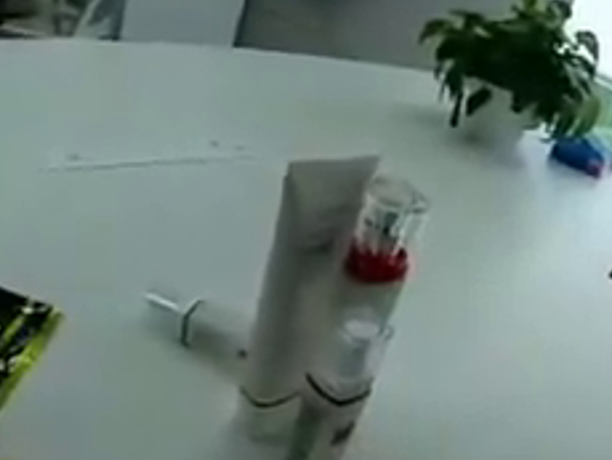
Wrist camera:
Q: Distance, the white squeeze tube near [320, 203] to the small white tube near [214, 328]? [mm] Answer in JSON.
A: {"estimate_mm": 172}
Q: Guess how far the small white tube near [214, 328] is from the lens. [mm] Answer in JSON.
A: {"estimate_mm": 395}
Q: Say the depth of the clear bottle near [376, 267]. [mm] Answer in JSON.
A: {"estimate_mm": 314}
